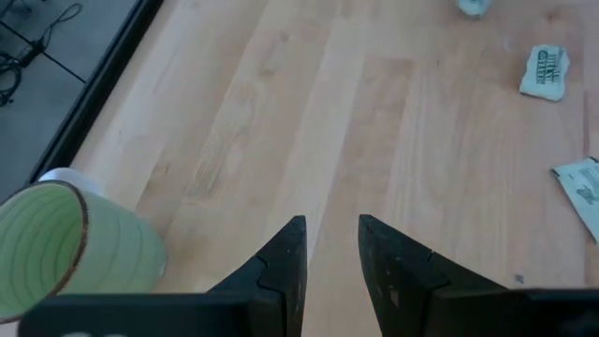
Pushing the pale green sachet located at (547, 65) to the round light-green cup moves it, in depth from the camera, closer
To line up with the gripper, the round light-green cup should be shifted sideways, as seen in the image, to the right.
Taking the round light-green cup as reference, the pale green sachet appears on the right side in the photo.
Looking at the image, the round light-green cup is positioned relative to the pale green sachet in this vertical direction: down.
